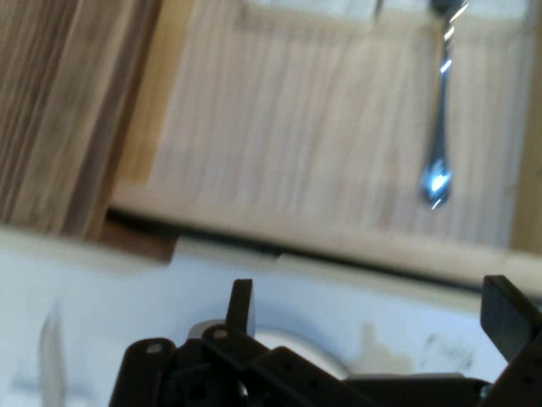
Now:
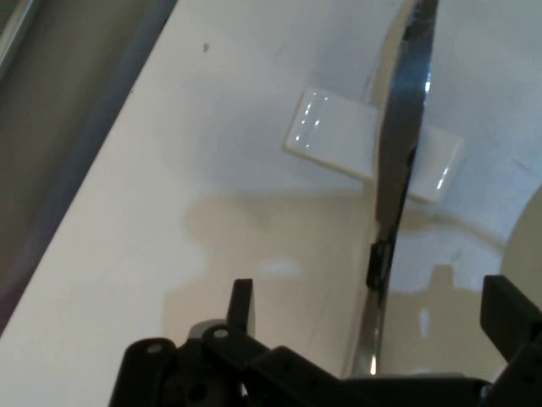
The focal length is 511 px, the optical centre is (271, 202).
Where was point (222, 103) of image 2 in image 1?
out of view
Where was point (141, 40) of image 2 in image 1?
out of view
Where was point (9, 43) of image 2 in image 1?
out of view
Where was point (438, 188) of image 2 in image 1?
out of view
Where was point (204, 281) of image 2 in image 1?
out of view
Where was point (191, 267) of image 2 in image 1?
out of view
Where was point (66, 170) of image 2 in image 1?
out of view
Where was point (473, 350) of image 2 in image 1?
out of view
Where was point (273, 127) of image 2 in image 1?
out of view
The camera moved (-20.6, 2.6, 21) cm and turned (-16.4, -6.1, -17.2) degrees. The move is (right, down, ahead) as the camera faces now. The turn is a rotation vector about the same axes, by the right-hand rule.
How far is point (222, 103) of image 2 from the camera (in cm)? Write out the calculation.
Same point in image 1: out of view, so can't triangulate
Depth by eye ≈ 26.4 cm
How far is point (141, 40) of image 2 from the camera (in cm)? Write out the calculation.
Same point in image 1: out of view, so can't triangulate
Depth by eye ≈ 29.1 cm
